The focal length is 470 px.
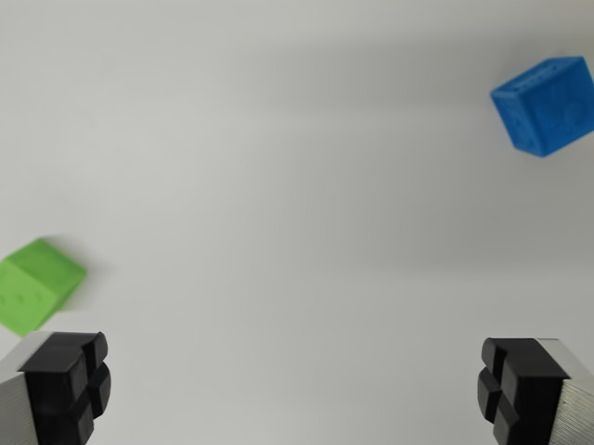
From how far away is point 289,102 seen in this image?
0.396m

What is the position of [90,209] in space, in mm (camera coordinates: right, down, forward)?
(-192, -13, 424)

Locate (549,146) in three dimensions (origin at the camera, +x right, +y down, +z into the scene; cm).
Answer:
(18.4, -5.8, 35.5)

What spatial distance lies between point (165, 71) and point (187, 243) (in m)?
0.150

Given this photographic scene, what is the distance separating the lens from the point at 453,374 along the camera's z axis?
18.31 inches

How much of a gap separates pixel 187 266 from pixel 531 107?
315mm

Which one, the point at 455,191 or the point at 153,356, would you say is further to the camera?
the point at 153,356

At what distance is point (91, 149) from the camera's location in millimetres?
409

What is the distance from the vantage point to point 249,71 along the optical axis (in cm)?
39.0

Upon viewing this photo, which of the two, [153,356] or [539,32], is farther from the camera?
[153,356]

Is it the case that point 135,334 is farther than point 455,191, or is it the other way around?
point 135,334

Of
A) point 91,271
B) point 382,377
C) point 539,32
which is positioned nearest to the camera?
point 539,32

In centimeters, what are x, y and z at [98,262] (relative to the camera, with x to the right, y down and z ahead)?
(-19.0, 3.6, 43.7)

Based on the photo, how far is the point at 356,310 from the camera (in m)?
0.448

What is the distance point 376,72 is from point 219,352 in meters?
0.298

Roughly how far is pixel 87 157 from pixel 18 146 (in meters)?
0.060

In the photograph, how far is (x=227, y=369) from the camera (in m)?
0.467

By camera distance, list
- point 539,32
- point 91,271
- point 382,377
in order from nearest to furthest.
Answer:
1. point 539,32
2. point 91,271
3. point 382,377

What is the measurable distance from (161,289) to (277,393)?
0.156 metres

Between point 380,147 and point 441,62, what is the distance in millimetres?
83

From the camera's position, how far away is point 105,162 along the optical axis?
41.2cm

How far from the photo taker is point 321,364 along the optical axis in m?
0.464

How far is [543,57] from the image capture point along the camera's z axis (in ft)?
1.261
